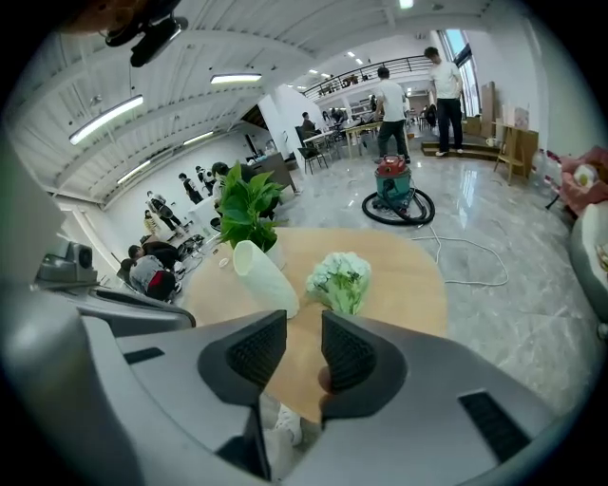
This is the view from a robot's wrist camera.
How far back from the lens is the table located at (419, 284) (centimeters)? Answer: 26 cm
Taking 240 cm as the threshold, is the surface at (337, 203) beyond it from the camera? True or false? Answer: false
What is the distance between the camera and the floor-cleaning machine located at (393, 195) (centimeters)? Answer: 110 cm
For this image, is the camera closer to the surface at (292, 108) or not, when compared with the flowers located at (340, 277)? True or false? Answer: false
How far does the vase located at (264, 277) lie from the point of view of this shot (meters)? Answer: 0.23 m
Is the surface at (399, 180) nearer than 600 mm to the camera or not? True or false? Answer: false
